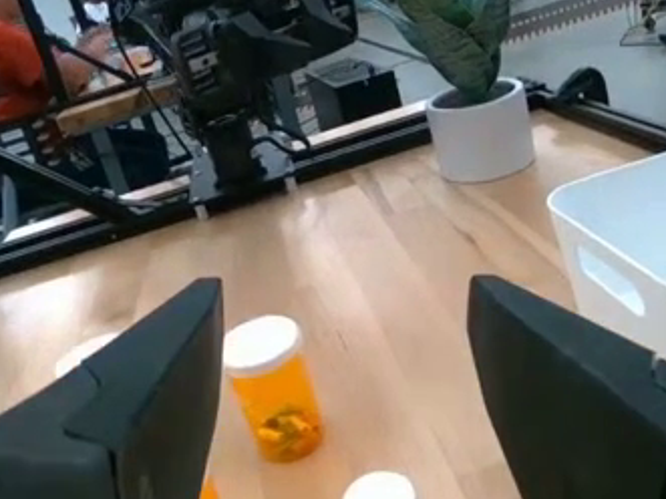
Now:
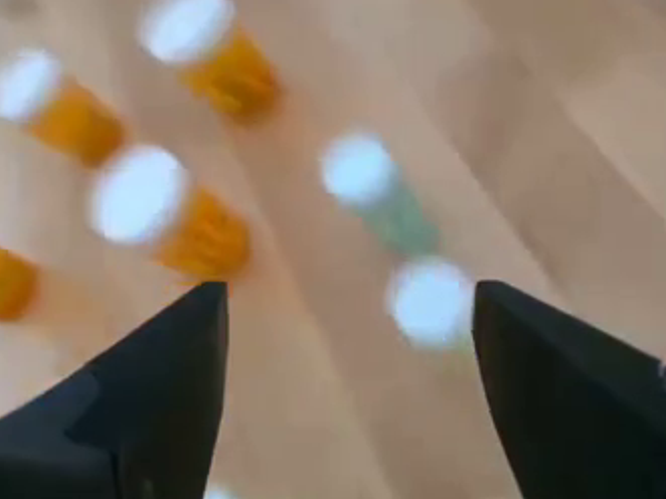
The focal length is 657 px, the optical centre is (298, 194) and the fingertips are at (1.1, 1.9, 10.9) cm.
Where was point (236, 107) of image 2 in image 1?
[274, 441]
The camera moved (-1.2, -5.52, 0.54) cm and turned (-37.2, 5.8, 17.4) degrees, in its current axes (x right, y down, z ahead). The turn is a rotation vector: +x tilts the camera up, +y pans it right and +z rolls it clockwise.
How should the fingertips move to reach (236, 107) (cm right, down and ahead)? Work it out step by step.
In image 1: (274, 441)
Lens distortion: small
With the camera's turn undone = (274, 441) rotated by (37.2, -5.8, -17.4) degrees = (215, 11)
Shift in y = 11 - 107 = -96 px
Pixels from centre = 11 - 194 = -183 px
Depth = (focal length * move down - pixels from centre * move ahead) / shift = (657 * (-5.52) - (-183) * 0.54) / (-96) = (-3626.64 - (-98.82)) / (-96) = -3527.82 / (-96) = 36.7 cm
Right of the camera = (x - centre x) * depth / focal length = (236 - 298) * 36.7 / 657 = -3.5 cm
Down from the camera = (y - centre y) * depth / focal length = (107 - 194) * 36.7 / 657 = -4.9 cm
From the fingertips = (right, down, depth) - fingertips = (-3.5, -4.9, 36.7) - (1.1, 1.9, 10.9) = (-4.6, -6.8, 25.8) cm
Would closing now pinch that exact spot? no
